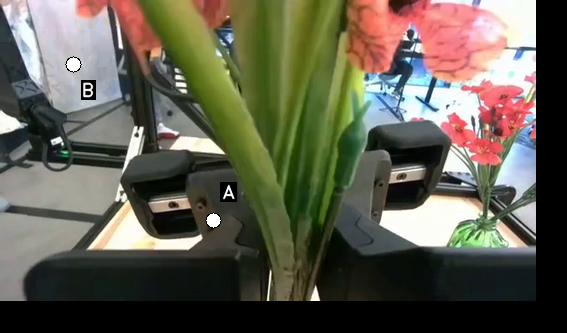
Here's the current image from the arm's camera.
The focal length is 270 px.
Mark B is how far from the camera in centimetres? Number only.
282.8
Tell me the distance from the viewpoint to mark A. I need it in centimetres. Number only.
15.3
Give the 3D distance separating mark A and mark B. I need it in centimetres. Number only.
345.8
